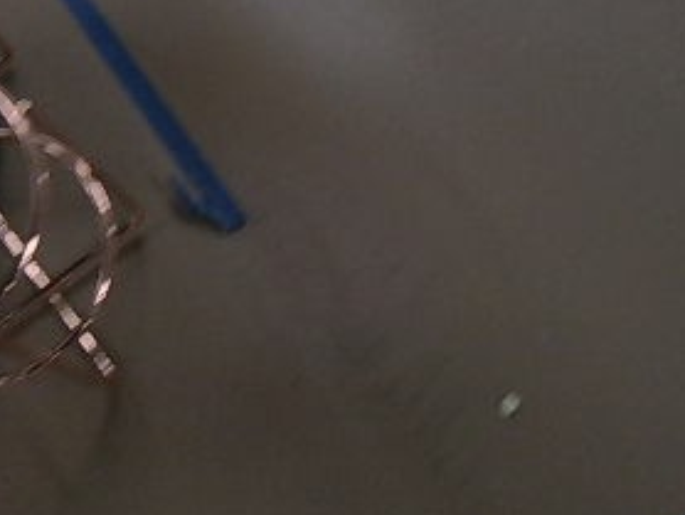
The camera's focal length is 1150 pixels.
Depth to the spot at (397, 109), please. (Unit: mm)
422 millimetres
Depth to the spot at (151, 279), please. (Unit: mm)
416 millimetres
Depth to the spot at (70, 186), please. (Unit: mm)
427 millimetres
Depth to the spot at (649, 262), please. (Unit: mm)
397 millimetres
